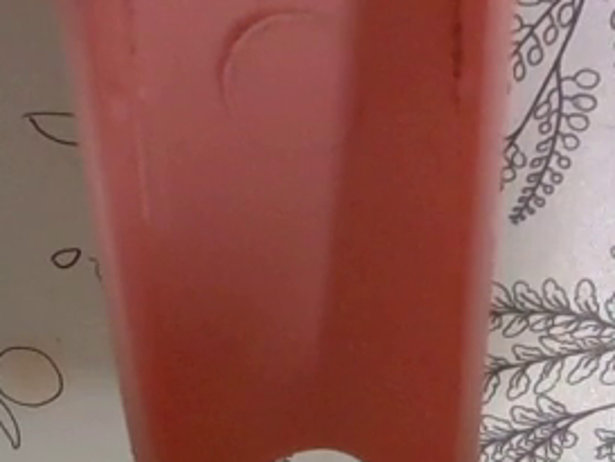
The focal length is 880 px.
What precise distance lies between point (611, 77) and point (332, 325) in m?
0.046

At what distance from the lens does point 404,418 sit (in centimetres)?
6.4

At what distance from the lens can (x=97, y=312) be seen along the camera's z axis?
0.107 m

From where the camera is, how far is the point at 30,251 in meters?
0.104

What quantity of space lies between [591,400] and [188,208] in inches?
2.63

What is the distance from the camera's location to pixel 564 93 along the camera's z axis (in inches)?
3.53

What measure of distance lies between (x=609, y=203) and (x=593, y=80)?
0.046 feet

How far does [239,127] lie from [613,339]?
0.063m

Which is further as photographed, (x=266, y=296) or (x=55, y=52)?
(x=55, y=52)

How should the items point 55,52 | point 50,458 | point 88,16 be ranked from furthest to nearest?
point 50,458
point 55,52
point 88,16

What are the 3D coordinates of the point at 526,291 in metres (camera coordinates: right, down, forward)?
(0.025, 0.007, 0.100)

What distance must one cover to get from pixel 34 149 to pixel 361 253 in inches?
2.09

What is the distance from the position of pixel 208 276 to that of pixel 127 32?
1.7 cm

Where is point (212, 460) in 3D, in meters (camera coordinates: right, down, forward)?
(-0.007, 0.017, 0.064)

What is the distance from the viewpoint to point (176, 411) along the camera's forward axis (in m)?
0.062

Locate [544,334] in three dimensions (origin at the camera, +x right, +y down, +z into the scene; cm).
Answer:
(2.7, 1.2, 10.2)

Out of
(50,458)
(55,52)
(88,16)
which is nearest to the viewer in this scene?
(88,16)

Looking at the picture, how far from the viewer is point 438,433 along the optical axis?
0.064m

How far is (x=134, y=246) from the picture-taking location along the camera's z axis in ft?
0.188

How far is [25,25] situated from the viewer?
3.63 inches

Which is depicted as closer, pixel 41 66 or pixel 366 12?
pixel 366 12

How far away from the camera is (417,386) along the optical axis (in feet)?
0.207

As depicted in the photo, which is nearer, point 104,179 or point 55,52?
point 104,179
